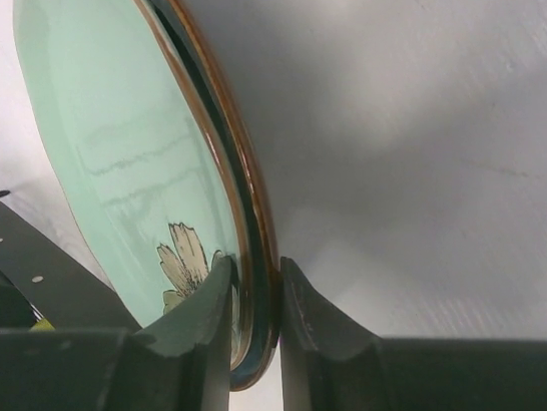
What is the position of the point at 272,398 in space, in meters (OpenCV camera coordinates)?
(0.000, 0.121, 0.240)

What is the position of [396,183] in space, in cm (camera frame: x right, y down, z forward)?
(4.2, -0.7, 13.5)

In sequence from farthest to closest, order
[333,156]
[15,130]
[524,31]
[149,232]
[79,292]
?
[15,130]
[79,292]
[149,232]
[333,156]
[524,31]

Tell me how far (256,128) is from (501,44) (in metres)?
0.09

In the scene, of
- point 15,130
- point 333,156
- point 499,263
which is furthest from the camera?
point 15,130

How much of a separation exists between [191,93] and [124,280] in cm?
16.5

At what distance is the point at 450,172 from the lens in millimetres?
122

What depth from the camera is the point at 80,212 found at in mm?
257

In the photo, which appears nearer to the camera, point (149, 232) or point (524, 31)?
point (524, 31)

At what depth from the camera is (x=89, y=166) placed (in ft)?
0.74

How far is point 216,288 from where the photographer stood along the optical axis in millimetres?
108

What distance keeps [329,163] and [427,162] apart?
0.121 ft

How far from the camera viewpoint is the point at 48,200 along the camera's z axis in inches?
15.52

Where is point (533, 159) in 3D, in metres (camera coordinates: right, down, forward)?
(0.070, -0.012, 0.107)

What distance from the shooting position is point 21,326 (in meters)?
0.54

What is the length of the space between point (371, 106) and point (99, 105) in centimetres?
13.4

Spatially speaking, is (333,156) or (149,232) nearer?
(333,156)

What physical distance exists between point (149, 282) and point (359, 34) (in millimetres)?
168

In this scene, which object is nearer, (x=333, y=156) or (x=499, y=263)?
(x=499, y=263)

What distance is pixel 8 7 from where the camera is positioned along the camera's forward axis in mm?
293

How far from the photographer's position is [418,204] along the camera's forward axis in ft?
0.43

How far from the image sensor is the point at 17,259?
34.2 cm

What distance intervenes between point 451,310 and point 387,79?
8.2cm
